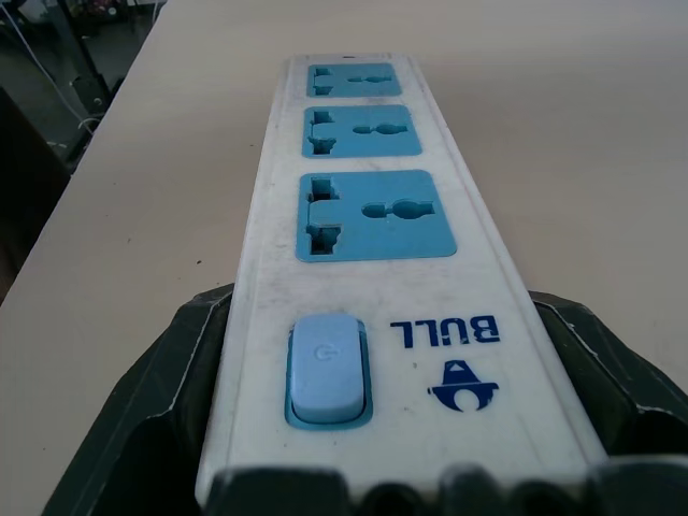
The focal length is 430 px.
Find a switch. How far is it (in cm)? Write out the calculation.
Position in the image: (326, 382)
Endpoints: (327, 314), (327, 423)
Span in the image = 423 - 314 = 109 px
Real span ≈ 1.7 cm
Distance from the camera = focal length * real span / span in the image = 430 * 1.7 / 109 = 6.7 cm
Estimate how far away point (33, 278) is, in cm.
14.9
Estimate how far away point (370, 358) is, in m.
0.067
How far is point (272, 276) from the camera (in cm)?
7.9
